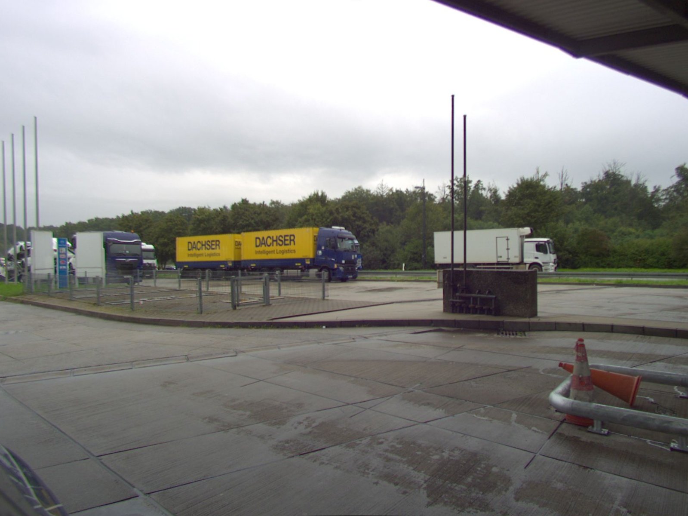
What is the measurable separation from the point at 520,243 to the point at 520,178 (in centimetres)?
1270

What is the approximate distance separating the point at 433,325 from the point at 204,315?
5.87 m

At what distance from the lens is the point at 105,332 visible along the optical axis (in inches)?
390

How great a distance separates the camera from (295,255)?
32665 millimetres

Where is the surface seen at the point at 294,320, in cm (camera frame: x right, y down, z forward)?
(-113, 139, 984)

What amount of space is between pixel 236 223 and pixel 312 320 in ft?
175

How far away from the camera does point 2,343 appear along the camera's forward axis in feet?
28.3

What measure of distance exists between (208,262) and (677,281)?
33.7m

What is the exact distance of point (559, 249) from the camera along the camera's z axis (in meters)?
40.0

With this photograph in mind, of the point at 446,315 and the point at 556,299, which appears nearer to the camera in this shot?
the point at 446,315

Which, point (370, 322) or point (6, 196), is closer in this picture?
point (370, 322)

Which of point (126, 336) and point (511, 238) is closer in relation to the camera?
point (126, 336)

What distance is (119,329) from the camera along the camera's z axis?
1047 cm

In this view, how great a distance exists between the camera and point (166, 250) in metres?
68.7

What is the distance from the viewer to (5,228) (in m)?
30.8

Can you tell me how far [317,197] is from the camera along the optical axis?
56.7 m

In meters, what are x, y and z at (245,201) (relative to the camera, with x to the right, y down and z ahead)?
(-15.08, -8.52, 66.24)

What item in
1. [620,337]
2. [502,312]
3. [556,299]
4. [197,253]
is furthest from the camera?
[197,253]

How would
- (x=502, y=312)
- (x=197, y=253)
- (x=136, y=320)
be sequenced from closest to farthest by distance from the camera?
(x=502, y=312) → (x=136, y=320) → (x=197, y=253)

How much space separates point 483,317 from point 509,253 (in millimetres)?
27800

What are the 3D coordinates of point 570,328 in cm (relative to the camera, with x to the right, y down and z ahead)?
(462, 139, 858)

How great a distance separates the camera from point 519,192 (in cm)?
4355

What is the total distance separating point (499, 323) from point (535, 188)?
38.9 meters
